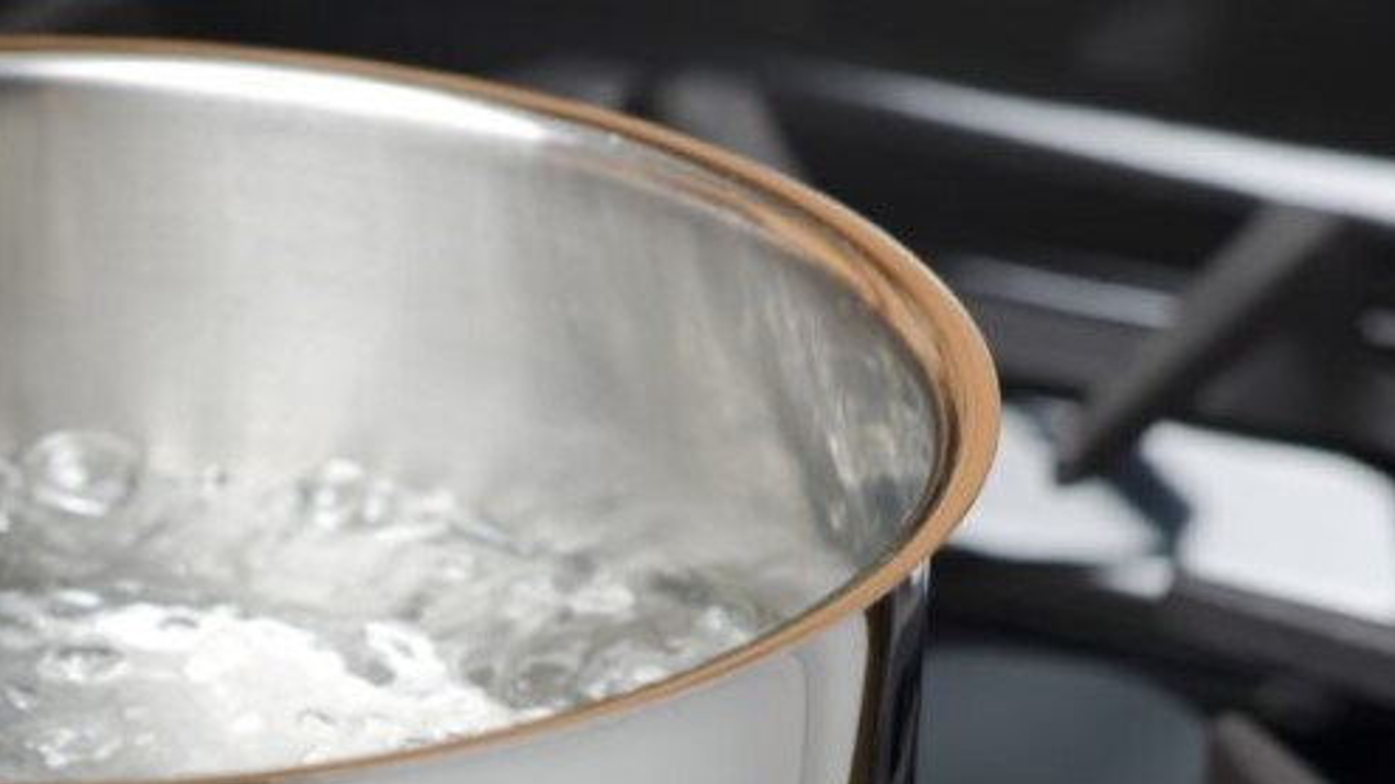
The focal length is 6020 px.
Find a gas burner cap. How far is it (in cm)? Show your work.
Position in the image: (1052, 760)
Edge pixels: (920, 743), (1207, 779)
Apparent size = sqrt((1207 - 920)^2 + (779 - 743)^2) = 289 px
Real size ≈ 3.6 cm
Distance = focal length * real size / apparent size = 6020 * 3.6 / 289 = 75.0 cm
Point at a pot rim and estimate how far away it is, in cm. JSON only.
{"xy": [714, 170], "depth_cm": 63.1}
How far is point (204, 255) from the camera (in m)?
0.68
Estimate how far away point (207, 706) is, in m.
0.64
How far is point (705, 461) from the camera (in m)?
0.65
